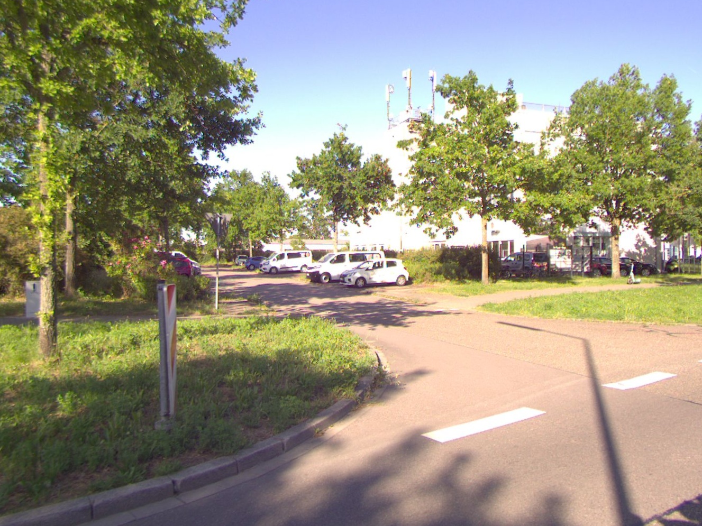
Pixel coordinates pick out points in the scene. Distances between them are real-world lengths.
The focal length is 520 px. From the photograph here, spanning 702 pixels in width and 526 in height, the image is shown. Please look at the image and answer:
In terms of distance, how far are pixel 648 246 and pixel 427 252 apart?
1048 inches

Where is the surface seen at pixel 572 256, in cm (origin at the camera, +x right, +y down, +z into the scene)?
(1596, -46, 3891)

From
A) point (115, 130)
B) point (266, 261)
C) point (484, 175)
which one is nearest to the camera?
point (115, 130)

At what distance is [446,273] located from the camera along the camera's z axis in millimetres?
28680

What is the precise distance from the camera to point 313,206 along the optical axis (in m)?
37.1

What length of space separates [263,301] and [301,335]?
33.8ft

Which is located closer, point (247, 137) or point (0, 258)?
point (0, 258)

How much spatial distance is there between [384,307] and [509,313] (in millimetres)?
3582

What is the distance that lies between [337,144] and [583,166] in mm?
14914

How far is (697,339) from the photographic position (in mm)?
10197

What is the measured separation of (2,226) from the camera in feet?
48.3

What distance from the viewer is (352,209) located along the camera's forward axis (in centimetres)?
3364

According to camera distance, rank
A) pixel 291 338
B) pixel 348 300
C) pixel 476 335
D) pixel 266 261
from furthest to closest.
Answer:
1. pixel 266 261
2. pixel 348 300
3. pixel 476 335
4. pixel 291 338

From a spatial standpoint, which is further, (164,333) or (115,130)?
(115,130)

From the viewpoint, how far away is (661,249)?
54.3 metres

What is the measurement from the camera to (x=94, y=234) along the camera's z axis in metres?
19.3

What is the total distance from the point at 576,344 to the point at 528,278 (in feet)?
64.0

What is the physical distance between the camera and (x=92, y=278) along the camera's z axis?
18.9m

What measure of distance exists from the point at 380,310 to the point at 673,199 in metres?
21.2

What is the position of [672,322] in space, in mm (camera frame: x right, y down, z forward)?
(7586, 1345, 12927)

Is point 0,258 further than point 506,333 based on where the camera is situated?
Yes

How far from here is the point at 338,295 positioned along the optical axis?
68.3ft

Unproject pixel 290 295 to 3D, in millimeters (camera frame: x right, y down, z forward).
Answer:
(-2475, 1257, 20936)
